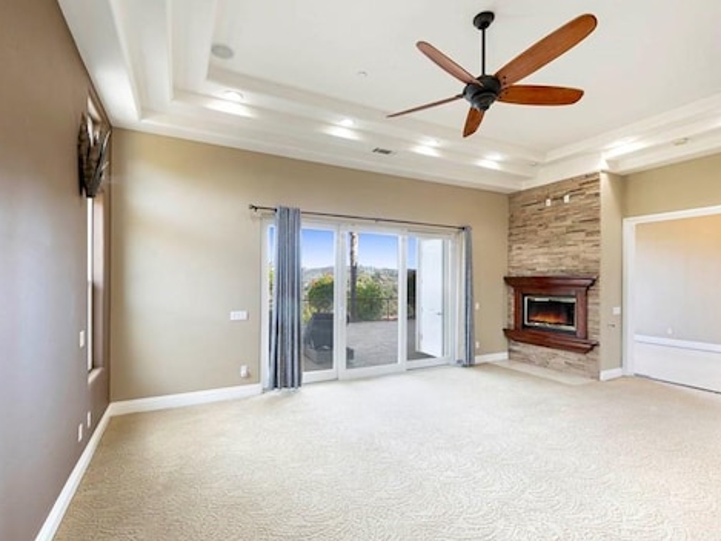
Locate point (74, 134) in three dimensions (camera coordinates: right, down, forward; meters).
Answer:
(-2.05, -0.99, 2.99)

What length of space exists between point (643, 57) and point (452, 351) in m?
4.87

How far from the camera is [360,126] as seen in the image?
16.2ft

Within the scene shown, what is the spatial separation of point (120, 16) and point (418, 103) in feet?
9.53

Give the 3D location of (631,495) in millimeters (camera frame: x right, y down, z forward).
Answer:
(1895, 1566, 2859)

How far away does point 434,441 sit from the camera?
3803mm

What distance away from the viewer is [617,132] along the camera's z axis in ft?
17.2

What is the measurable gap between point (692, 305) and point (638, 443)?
6.41 metres

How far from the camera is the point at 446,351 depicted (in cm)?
701

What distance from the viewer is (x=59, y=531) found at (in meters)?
2.56

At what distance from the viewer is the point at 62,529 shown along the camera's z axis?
2.58 meters

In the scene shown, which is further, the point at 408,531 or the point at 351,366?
the point at 351,366

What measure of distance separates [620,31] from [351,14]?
2139mm

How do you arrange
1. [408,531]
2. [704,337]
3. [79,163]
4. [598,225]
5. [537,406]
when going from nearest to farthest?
[408,531] < [79,163] < [537,406] < [598,225] < [704,337]

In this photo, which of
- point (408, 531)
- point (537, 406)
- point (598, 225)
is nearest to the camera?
point (408, 531)

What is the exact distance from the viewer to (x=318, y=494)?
2943mm

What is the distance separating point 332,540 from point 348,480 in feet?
2.22

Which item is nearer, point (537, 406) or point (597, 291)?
point (537, 406)

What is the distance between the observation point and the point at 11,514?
1.98m

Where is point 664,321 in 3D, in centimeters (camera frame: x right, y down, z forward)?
(668, 111, 878)

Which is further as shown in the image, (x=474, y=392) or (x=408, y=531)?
(x=474, y=392)

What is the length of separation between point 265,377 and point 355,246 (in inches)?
85.8

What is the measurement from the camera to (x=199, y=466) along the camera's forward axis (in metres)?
3.36
